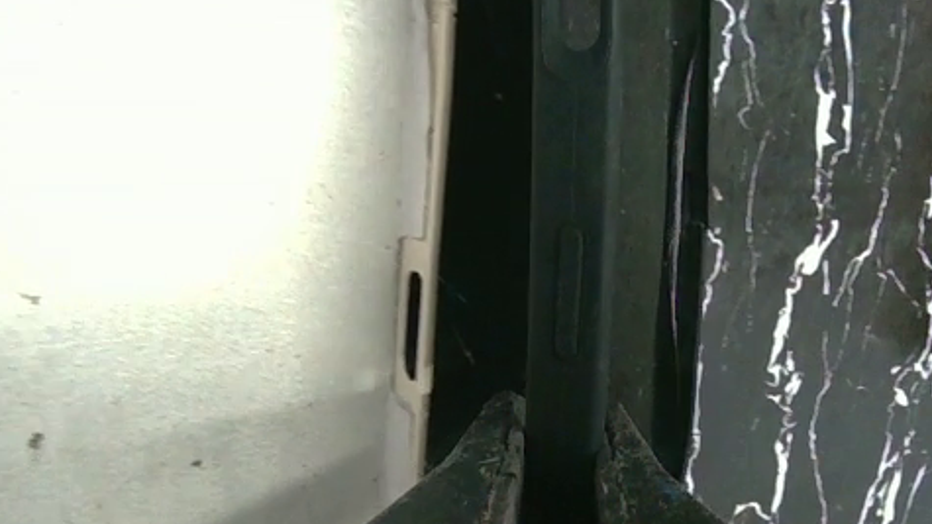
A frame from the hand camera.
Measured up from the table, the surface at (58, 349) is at 0 centimetres.
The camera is 12 centimetres above the table.
